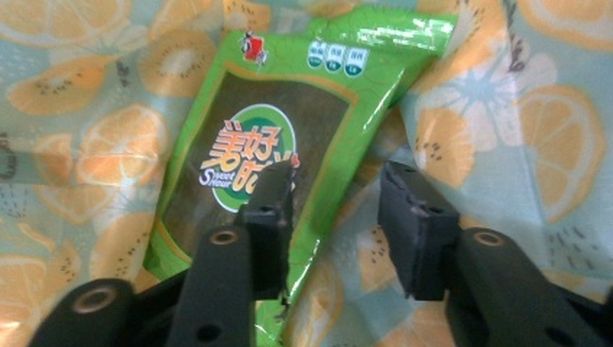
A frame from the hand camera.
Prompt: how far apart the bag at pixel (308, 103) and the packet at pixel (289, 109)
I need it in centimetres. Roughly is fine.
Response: 1 cm

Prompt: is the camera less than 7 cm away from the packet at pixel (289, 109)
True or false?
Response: false

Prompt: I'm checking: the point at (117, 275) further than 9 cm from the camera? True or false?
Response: true

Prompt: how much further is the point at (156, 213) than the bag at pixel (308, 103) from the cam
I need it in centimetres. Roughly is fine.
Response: 4 cm

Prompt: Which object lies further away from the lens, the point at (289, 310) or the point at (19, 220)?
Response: the point at (19, 220)

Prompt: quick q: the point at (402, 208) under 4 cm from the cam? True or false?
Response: false

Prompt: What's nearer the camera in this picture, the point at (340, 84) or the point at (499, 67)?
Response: the point at (499, 67)

